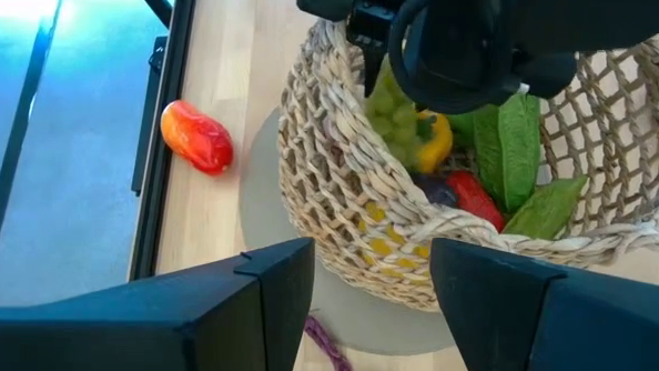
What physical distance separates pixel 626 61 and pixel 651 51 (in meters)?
0.056

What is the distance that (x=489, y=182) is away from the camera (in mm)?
345

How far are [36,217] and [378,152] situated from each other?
5.218ft

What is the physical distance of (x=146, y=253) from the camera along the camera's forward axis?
452 mm

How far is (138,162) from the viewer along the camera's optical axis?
0.951m

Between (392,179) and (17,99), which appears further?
(17,99)

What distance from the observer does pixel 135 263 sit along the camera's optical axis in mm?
448

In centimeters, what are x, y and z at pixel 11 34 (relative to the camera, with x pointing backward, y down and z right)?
(-168.4, -68.1, -144.0)

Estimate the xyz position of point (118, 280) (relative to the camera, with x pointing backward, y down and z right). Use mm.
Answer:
(-1214, 318, -707)

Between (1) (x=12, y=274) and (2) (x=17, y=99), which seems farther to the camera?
(2) (x=17, y=99)

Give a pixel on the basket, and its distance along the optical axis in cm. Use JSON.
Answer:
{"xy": [351, 200], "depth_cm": 23.7}

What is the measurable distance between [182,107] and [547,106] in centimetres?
43.2

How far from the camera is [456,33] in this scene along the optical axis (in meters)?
0.179

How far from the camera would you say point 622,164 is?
1.033ft

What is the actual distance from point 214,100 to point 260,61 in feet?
0.286

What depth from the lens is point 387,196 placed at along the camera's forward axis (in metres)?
0.213

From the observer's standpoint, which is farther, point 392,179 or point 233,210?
point 233,210

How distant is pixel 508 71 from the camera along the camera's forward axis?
18.2 centimetres
